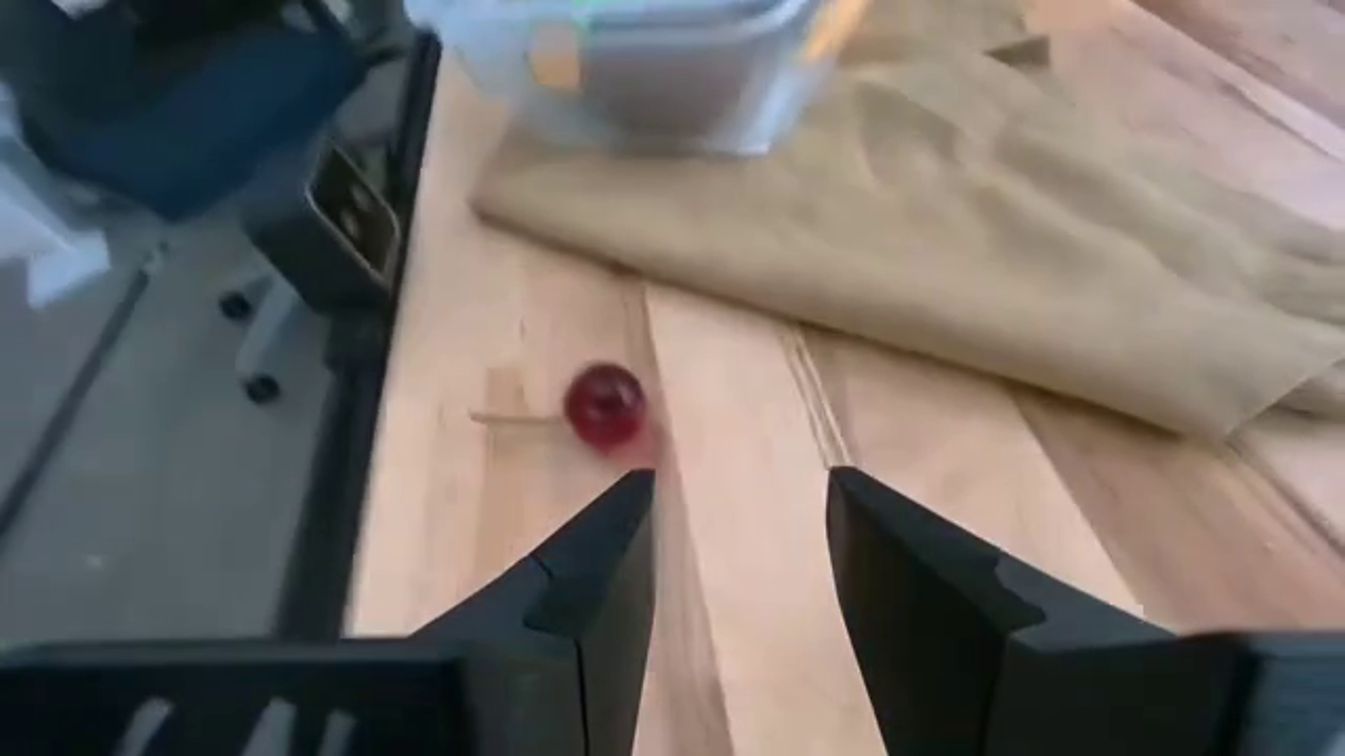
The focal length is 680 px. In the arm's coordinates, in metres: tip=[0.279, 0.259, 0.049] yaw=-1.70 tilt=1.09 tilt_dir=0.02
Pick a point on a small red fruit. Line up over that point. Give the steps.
Small red fruit: pixel (606, 406)
Spot straight below the gripper: (807, 626)
Error right in the image ≈ -0.045 m
Error up in the image ≈ 0.058 m
Image right, in the arm's axes = (cos(yaw), sin(yaw)) = (cos(-1.70), sin(-1.70)) = (-0.129, -0.992)
Image up, in the arm's axes = (-sin(yaw), cos(yaw)) = (0.992, -0.129)
Move = error right × image right + error up × image up = -0.045 × (-0.129, -0.992) + 0.058 × (0.992, -0.129) = (0.063, 0.037) m
Goal = tip + move = (0.279, 0.259) + (0.063, 0.037) = (0.342, 0.296) m
Distance to move = √(0.063² + 0.037²) = 0.073 m
Lined up before the move (within 0.02 m)? 0.073 ≥ 0.02, so no
